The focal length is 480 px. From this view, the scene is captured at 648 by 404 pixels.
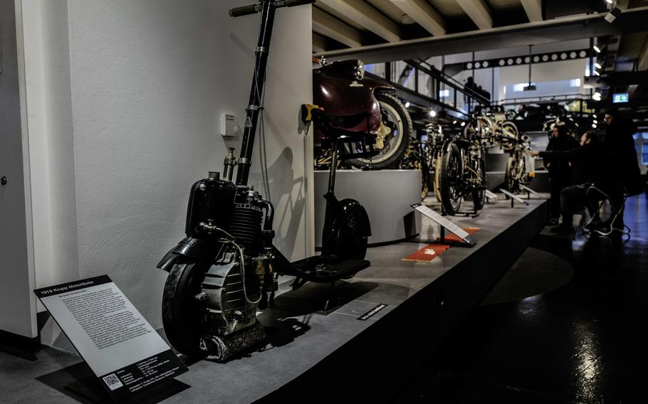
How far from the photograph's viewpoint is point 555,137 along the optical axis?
7.89m

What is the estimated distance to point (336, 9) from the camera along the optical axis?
16.2 feet

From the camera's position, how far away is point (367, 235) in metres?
2.88

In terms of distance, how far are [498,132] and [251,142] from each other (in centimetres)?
716

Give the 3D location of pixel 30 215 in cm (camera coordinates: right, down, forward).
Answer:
(-109, 5, 179)

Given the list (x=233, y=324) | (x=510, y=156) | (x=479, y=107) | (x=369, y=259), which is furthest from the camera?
(x=479, y=107)

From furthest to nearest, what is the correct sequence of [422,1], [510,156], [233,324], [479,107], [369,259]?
1. [479,107]
2. [510,156]
3. [422,1]
4. [369,259]
5. [233,324]

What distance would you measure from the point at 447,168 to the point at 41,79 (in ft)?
14.8

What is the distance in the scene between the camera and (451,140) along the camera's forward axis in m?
5.79

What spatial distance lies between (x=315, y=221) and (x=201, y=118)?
193cm

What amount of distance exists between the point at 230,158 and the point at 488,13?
4.42 meters

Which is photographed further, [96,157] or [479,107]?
[479,107]

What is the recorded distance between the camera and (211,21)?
2324 mm

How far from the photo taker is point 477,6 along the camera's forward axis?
15.9 feet

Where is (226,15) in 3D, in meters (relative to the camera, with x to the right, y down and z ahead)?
(-0.49, -0.94, 2.41)

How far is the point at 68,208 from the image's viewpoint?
1.79 metres

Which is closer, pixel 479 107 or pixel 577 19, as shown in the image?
pixel 577 19

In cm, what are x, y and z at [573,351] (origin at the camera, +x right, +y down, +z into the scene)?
(143, 85, 275)

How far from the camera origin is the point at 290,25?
3.03 metres

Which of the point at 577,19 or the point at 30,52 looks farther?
the point at 577,19

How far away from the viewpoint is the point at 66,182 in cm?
179

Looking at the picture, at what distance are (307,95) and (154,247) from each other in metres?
1.59

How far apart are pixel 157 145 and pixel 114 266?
0.53 metres
